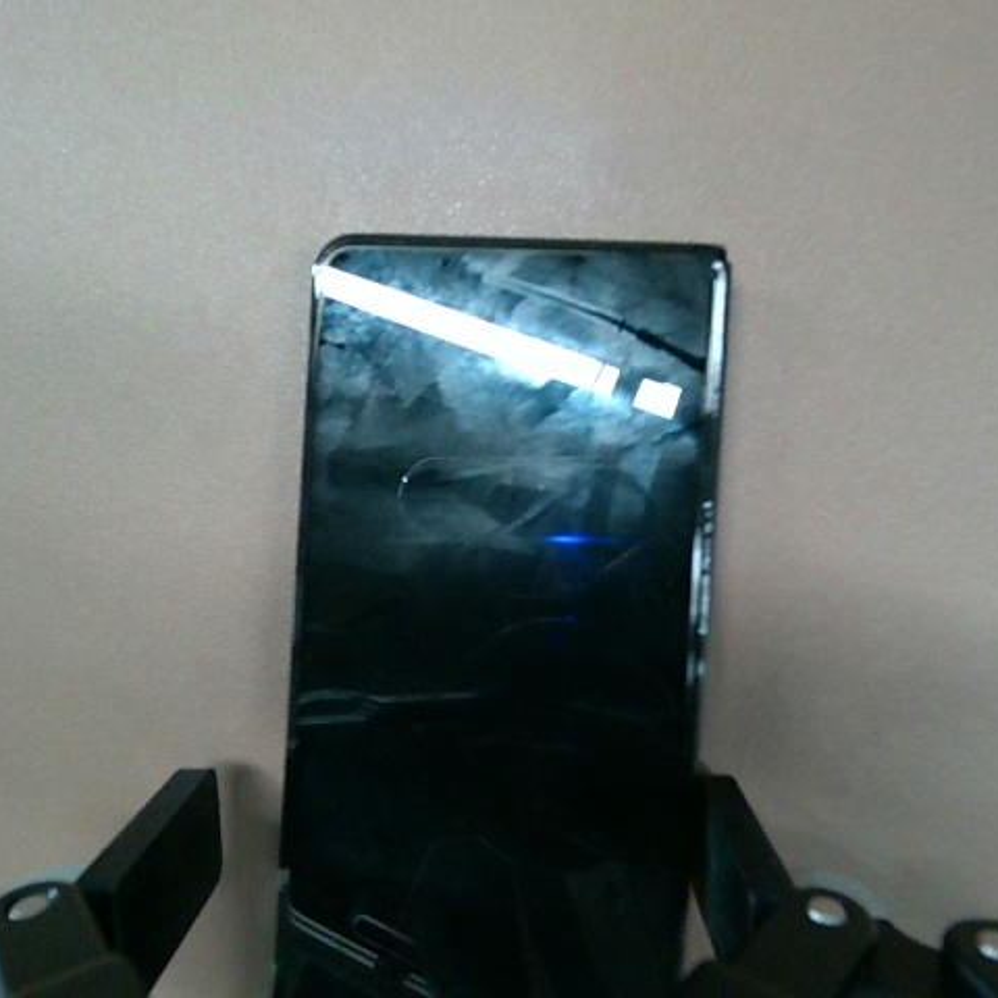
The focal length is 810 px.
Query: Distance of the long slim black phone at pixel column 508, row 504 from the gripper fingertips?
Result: about 6.5 cm
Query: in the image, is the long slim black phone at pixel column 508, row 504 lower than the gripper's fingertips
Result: no
